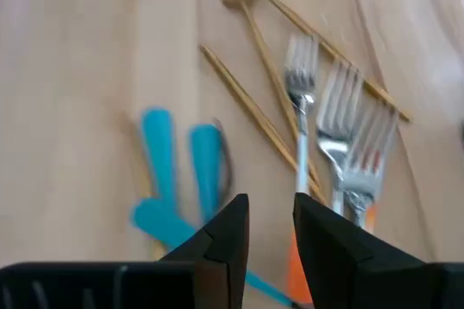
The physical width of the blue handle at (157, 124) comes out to 0.6 inches.
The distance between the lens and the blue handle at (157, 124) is 7.2 inches.
